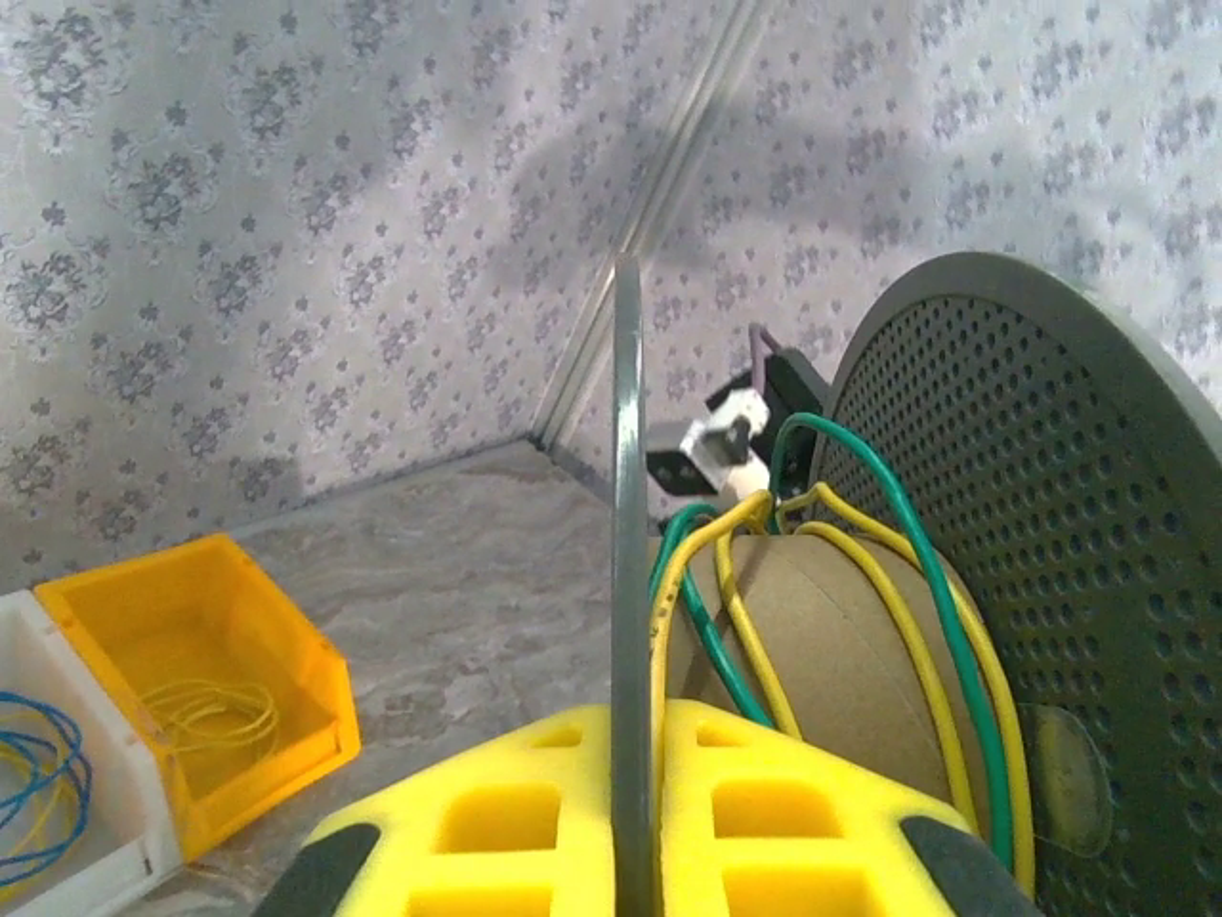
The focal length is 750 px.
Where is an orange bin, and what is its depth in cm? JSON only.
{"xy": [172, 621], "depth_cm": 53.6}
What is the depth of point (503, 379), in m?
0.889
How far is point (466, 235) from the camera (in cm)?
68.6
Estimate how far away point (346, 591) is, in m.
0.648
